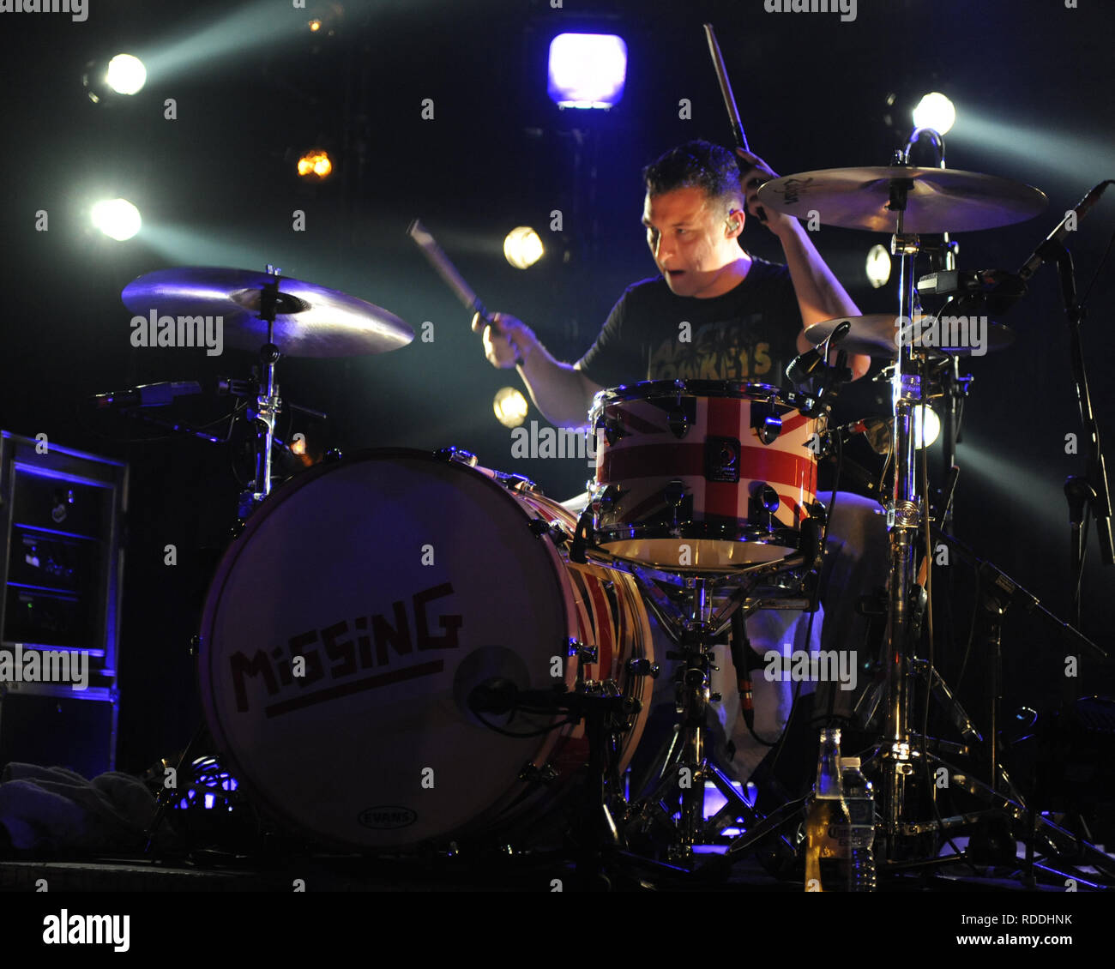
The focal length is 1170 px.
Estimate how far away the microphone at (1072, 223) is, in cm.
325.2
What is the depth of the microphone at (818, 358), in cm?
309.4
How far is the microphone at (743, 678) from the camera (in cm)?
292.6
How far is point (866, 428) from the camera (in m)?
3.385
